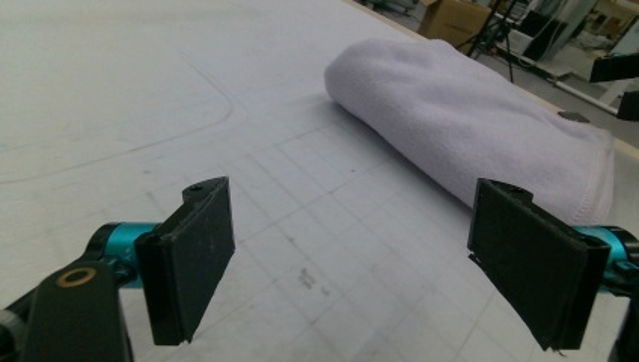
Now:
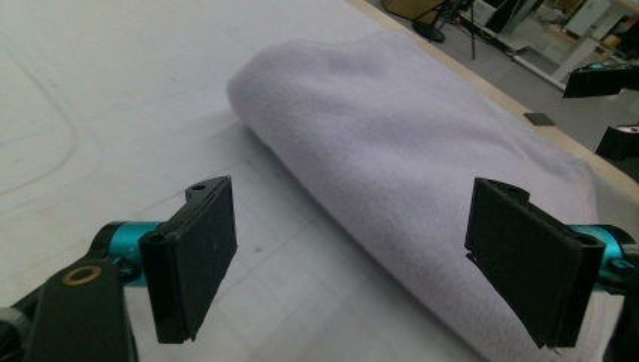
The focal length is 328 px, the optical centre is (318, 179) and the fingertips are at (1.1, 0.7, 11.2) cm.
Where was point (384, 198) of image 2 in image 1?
[440, 131]
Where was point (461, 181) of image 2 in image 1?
[496, 133]
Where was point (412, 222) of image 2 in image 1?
[460, 147]
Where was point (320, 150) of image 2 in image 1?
[393, 103]
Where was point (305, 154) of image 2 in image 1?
[382, 107]
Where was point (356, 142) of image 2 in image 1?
[417, 100]
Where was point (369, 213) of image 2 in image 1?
[430, 140]
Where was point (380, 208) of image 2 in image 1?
[437, 138]
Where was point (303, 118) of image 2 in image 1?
[381, 85]
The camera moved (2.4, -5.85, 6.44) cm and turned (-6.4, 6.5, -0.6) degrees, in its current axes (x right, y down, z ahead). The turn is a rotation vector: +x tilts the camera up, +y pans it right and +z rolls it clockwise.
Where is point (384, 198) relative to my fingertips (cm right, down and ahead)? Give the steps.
In image 1: (440, 131)
Lens distortion: small
Corrected for the turn = (440, 131) rotated by (6.4, -6.5, 0.6) degrees = (402, 96)
Parallax in y = 96 - 198 = -102 px
Pixels from centre = 96 - 179 = -83 px
Depth = (focal length · move down - pixels from centre · move ahead) / parallax = (328 · (-5.85) - (-83) · 6.44) / (-102) = (-1918.8 - (-534.52)) / (-102) = -1384.28 / (-102) = 13.6 cm
Right of the camera = (x - centre x) · depth / focal length = (384 - 318) · 13.6 / 328 = 2.7 cm
Down from the camera = (y - centre y) · depth / focal length = (198 - 179) · 13.6 / 328 = 0.8 cm
From the fingertips = (right, down, depth) - fingertips = (2.7, 0.8, 13.6) - (1.1, 0.7, 11.2) = (1.6, 0.1, 2.4) cm
Would closing now pinch that exact spot? no
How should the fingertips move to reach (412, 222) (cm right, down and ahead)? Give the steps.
In image 1: (460, 147)
Lens distortion: small
Corrected for the turn = (460, 147) rotated by (6.4, -6.5, 0.6) degrees = (420, 113)
Parallax in y = 113 - 222 = -109 px
Pixels from centre = 113 - 179 = -66 px
Depth = (focal length · move down - pixels from centre · move ahead) / parallax = (328 · (-5.85) - (-66) · 6.44) / (-109) = (-1918.8 - (-425.04)) / (-109) = -1493.76 / (-109) = 13.7 cm
Right of the camera = (x - centre x) · depth / focal length = (412 - 318) · 13.7 / 328 = 3.9 cm
Down from the camera = (y - centre y) · depth / focal length = (222 - 179) · 13.7 / 328 = 1.8 cm
From the fingertips = (right, down, depth) - fingertips = (3.9, 1.8, 13.7) - (1.1, 0.7, 11.2) = (2.8, 1.1, 2.5) cm
Would closing now pinch that exact spot? no
